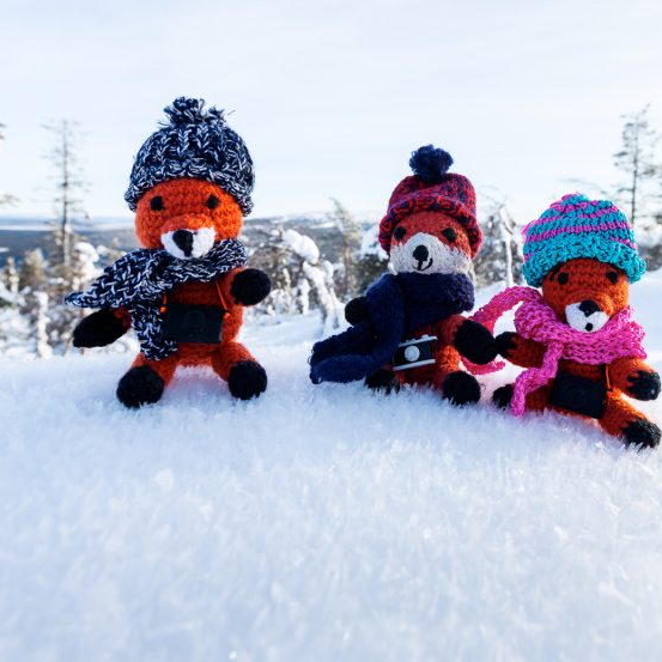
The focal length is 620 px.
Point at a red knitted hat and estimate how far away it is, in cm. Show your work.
Location: (432, 195)
Opposite edges: (394, 189), (474, 204)
Span in pixels = sqrt((474 - 394)**2 + (204 - 189)**2) = 81 px
Physical span ~ 4.6 cm
Depth = focal length * physical span / span in pixels = 620 * 4.6 / 81 = 35.2 cm
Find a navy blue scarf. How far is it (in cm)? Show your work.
Location: (152, 286)
Opposite edges: (66, 303), (244, 249)
Span in pixels = sqrt((244 - 66)**2 + (303 - 249)**2) = 186 px
Physical span ~ 8.7 cm
Depth = focal length * physical span / span in pixels = 620 * 8.7 / 186 = 29.0 cm
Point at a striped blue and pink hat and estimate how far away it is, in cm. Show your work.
Location: (579, 238)
Opposite edges: (524, 241), (635, 237)
Span in pixels = sqrt((635 - 524)**2 + (241 - 237)**2) = 111 px
Physical span ~ 5.6 cm
Depth = focal length * physical span / span in pixels = 620 * 5.6 / 111 = 31.3 cm
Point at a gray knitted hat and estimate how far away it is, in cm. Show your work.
Location: (194, 153)
Opposite edges: (139, 151), (251, 157)
Span in pixels = sqrt((251 - 139)**2 + (157 - 151)**2) = 112 px
Physical span ~ 5.5 cm
Depth = focal length * physical span / span in pixels = 620 * 5.5 / 112 = 30.4 cm
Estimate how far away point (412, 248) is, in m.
0.317
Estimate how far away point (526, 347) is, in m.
0.307
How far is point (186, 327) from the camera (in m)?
0.287
